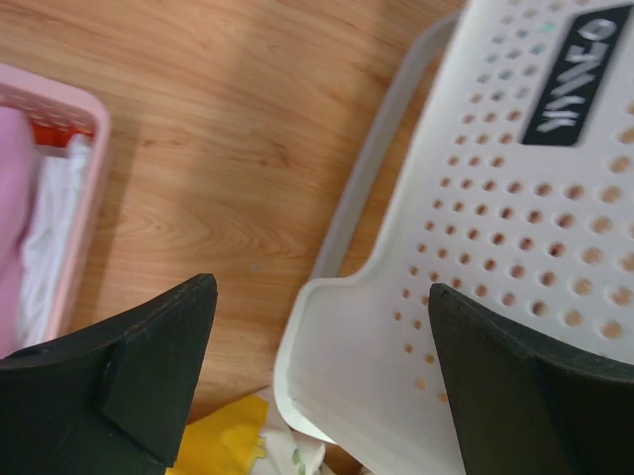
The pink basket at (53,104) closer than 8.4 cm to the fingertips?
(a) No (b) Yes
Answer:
(a) No
